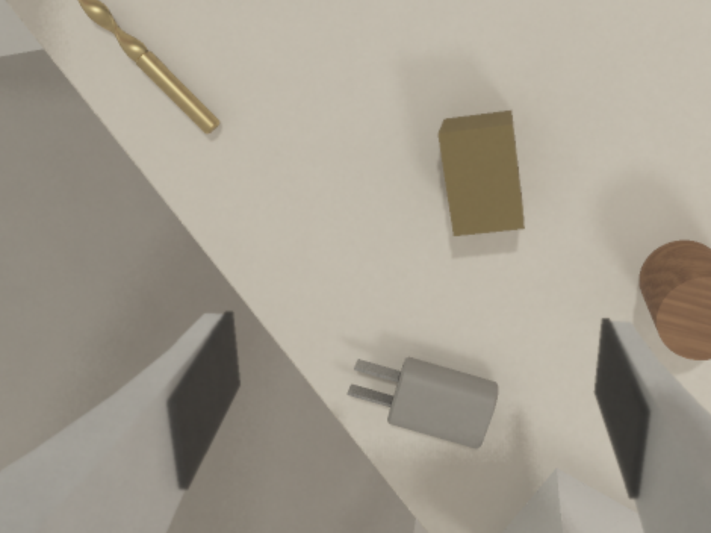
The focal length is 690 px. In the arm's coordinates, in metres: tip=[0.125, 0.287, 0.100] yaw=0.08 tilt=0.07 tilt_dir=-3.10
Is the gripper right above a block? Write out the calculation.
Block: at (481, 173)
Going straight down, the gripper lands at: (459, 170)
Error right in the picture ≈ 0.008 m
Error up in the picture ≈ -0.002 m
Picture right, in the arm's axes = (cos(yaw), sin(yaw)) = (cos(0.08), sin(0.08)) = (0.997, 0.080)
Picture up, in the arm's axes = (-sin(yaw), cos(yaw)) = (-0.080, 0.997)
Move = error right × picture right + error up × picture up = 0.008 × (0.997, 0.080) + (-0.002) × (-0.080, 0.997) = (0.008, -0.001) m
Goal = tip + move = (0.125, 0.287) + (0.008, -0.001) = (0.133, 0.286) m
Length of the move = √(0.008² + (-0.001)²) = 0.008 m
Lined up (within 0.02 m)? 0.008 < 0.02, so yes
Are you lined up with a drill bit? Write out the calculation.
Drill bit: at (133, 49)
Going straight down, the gripper lands at: (459, 170)
Error right in the picture ≈ -0.121 m
Error up in the picture ≈ 0.035 m
Picture right, in the arm's axes = (cos(yaw), sin(yaw)) = (cos(0.08), sin(0.08)) = (0.997, 0.080)
Picture up, in the arm's axes = (-sin(yaw), cos(yaw)) = (-0.080, 0.997)
Move = error right × picture right + error up × picture up = -0.121 × (0.997, 0.080) + 0.035 × (-0.080, 0.997) = (-0.123, 0.025) m
Goal = tip + move = (0.125, 0.287) + (-0.123, 0.025) = (0.002, 0.312) m
Length of the move = √((-0.123)² + 0.025²) = 0.126 m
Lined up (within 0.02 m)? 0.126 ≥ 0.02, so no
